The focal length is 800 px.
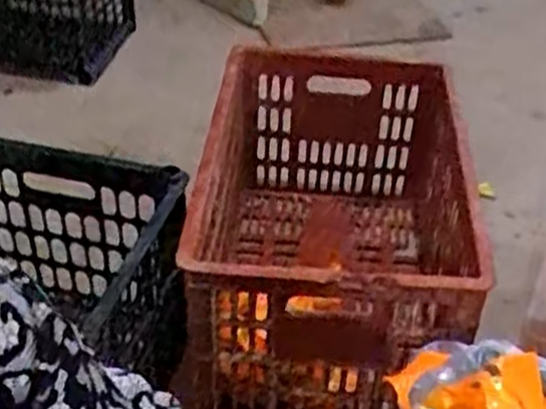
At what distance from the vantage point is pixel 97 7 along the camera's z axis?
143.2 cm

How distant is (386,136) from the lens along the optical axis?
1.145 metres

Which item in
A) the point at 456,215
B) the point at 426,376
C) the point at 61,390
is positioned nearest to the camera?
the point at 61,390

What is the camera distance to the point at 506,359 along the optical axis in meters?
0.637

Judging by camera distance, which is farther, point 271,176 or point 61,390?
point 271,176

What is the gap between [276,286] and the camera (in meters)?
0.754

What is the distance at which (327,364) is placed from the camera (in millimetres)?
813

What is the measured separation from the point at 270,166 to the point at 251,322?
42.2 centimetres

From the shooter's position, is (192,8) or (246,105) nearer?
(246,105)

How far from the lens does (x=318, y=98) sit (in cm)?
110.3

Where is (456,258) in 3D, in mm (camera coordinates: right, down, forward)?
(213, 62, 917)

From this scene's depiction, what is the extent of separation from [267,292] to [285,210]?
43.3 cm

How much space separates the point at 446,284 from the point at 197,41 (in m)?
0.953

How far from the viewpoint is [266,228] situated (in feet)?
3.667

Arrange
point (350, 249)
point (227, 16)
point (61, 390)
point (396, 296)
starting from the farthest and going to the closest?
point (227, 16)
point (350, 249)
point (396, 296)
point (61, 390)

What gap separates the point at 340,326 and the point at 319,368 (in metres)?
0.071

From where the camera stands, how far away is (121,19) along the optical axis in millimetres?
1489

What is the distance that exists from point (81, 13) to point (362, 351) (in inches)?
35.07

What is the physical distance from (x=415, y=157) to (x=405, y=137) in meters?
0.034

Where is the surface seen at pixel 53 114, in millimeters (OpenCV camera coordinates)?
(-441, -181, 1667)

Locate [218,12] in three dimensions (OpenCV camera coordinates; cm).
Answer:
(-10.9, -38.6, 163.6)

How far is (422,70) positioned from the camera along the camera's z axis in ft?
3.380

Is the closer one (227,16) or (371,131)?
(371,131)
